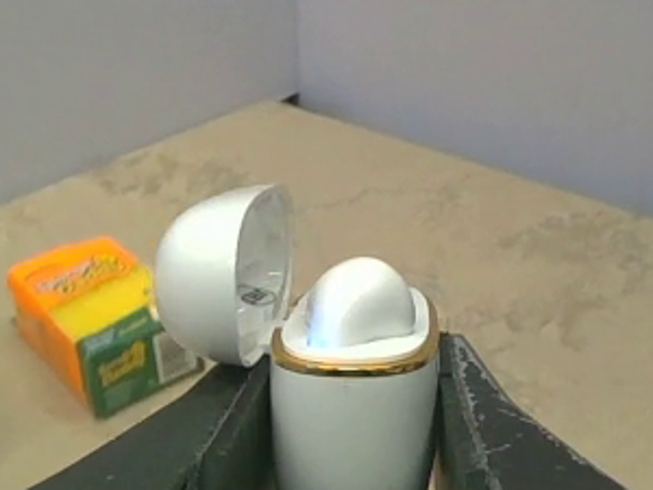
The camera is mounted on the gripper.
Which is more close to camera, the white charging case at (353, 443) or point (582, 153)? Write "can't see it" for anything that's not in the picture.
white charging case at (353, 443)
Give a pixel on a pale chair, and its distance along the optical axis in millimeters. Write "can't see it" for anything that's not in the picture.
can't see it
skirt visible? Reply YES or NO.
NO
